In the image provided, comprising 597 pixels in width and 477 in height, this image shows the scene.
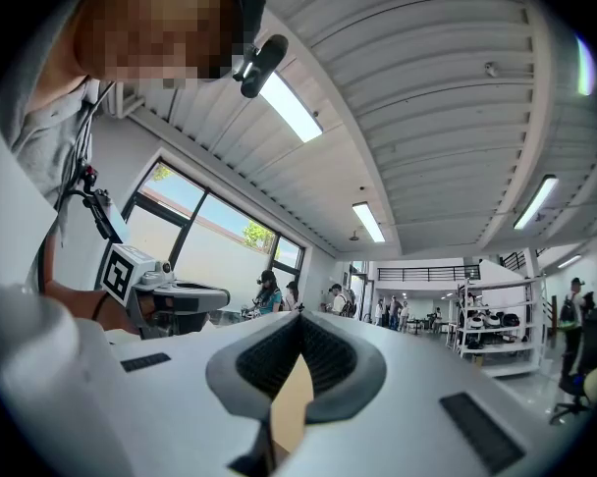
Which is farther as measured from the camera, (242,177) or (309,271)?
(309,271)

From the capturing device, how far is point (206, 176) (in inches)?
74.52

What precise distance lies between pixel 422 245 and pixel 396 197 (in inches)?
73.23

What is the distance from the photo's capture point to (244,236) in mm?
2687

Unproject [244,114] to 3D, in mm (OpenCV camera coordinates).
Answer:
(-575, -1316, 1265)

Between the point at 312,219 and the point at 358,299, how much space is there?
2.78 m

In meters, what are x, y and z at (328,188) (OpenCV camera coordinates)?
(0.439, -0.731, 2.104)

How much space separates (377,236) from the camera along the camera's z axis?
2286mm

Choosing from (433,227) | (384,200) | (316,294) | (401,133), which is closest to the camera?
(401,133)

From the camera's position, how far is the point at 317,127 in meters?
1.00

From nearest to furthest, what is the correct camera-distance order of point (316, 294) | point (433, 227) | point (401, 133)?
point (401, 133), point (433, 227), point (316, 294)

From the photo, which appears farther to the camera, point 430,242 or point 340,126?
point 430,242

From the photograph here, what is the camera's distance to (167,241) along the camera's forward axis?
68.98 inches

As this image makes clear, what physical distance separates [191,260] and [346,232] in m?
2.96

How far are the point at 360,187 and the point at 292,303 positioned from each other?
87.71 inches

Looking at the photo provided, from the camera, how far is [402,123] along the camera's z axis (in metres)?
0.99

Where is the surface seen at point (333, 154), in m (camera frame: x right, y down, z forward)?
(0.395, -0.963, 1.547)

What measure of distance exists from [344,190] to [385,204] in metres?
0.61

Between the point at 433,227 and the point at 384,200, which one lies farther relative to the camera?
the point at 433,227

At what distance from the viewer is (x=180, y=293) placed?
17.2 cm

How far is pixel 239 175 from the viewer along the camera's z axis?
86.87 inches

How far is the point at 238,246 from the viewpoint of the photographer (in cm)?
257.6

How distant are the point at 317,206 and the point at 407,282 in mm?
4002
